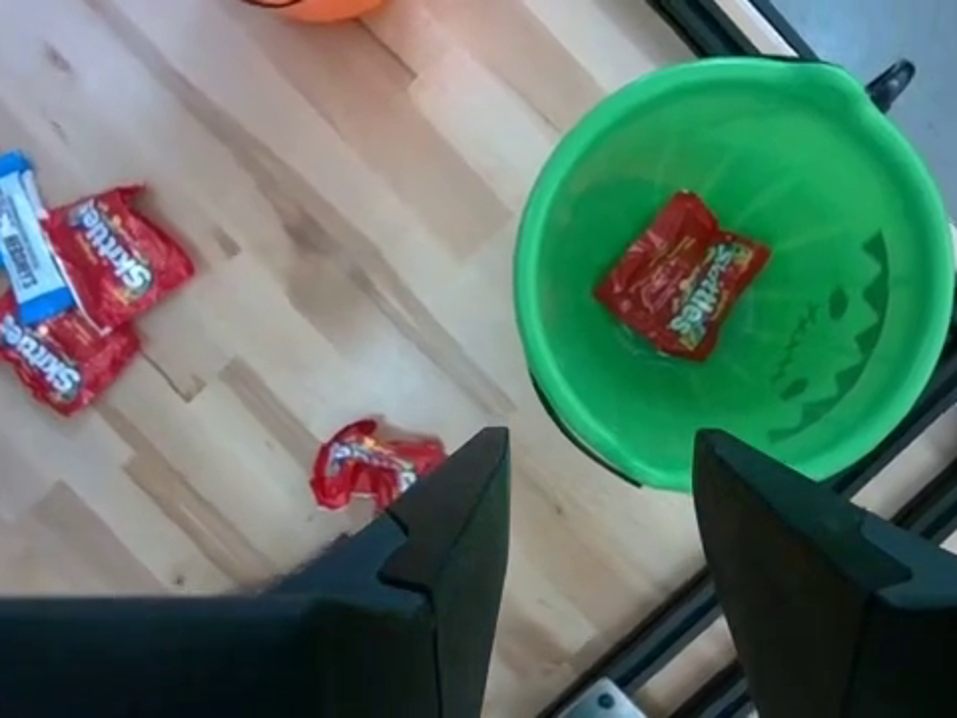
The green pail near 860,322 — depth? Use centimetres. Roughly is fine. ~29 centimetres
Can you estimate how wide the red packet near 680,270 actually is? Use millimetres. ~65 millimetres
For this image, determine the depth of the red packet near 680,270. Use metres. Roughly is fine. ~0.36 metres
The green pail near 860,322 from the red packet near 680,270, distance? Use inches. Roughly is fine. ~4 inches
